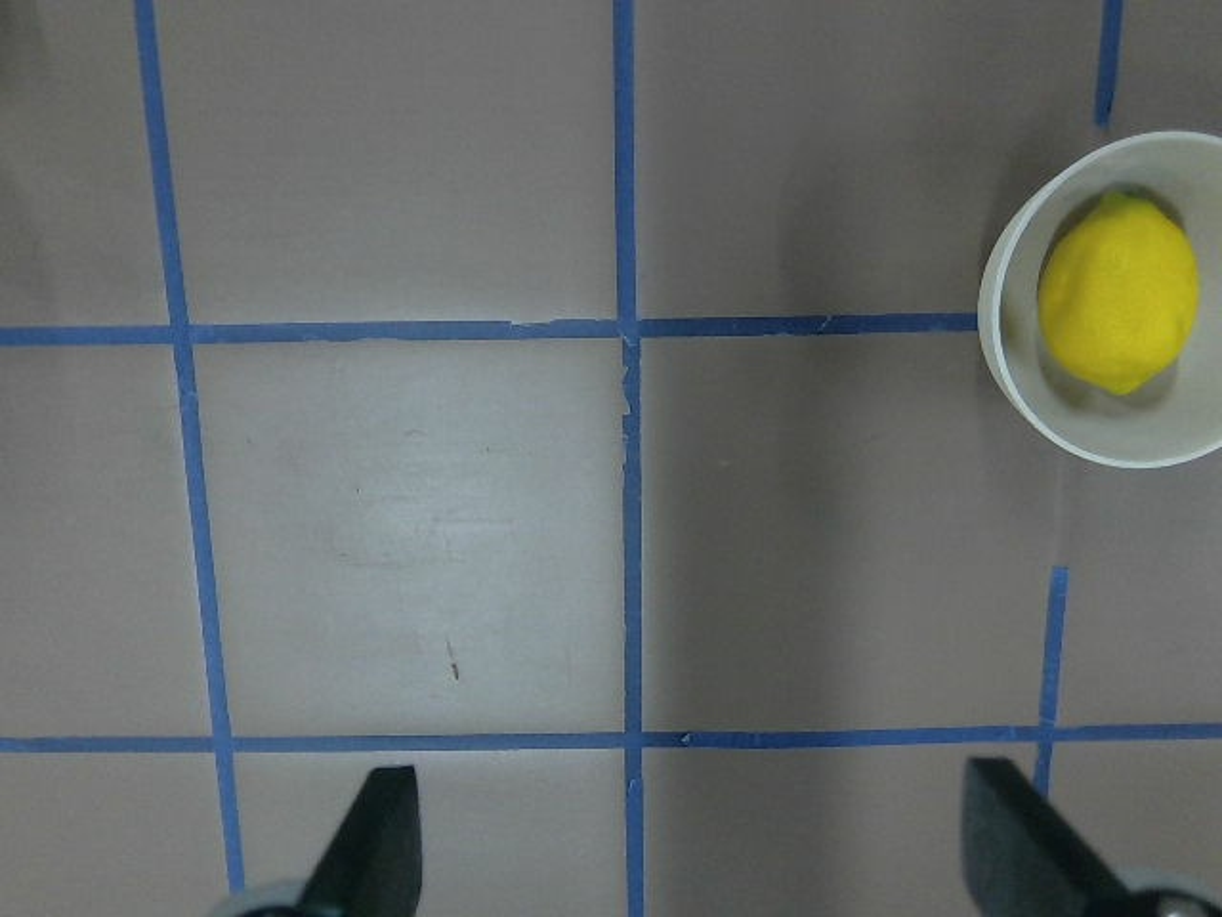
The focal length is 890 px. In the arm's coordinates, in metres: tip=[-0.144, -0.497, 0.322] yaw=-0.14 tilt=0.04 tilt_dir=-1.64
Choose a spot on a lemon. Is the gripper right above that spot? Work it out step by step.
Lemon: pixel (1117, 285)
Where the gripper would land: (640, 473)
Error right in the image ≈ 0.224 m
Error up in the image ≈ 0.094 m
Image right, in the arm's axes = (cos(yaw), sin(yaw)) = (cos(-0.14), sin(-0.14)) = (0.990, -0.140)
Image up, in the arm's axes = (-sin(yaw), cos(yaw)) = (0.140, 0.990)
Move = error right · image right + error up · image up = 0.224 · (0.990, -0.140) + 0.094 · (0.140, 0.990) = (0.235, 0.062) m
Goal = tip + move = (-0.144, -0.497) + (0.235, 0.062) = (0.091, -0.435) m
Length of the move = √(0.235² + 0.062²) = 0.243 m
Lined up (within 0.02 m)? 0.243 ≥ 0.02, so no
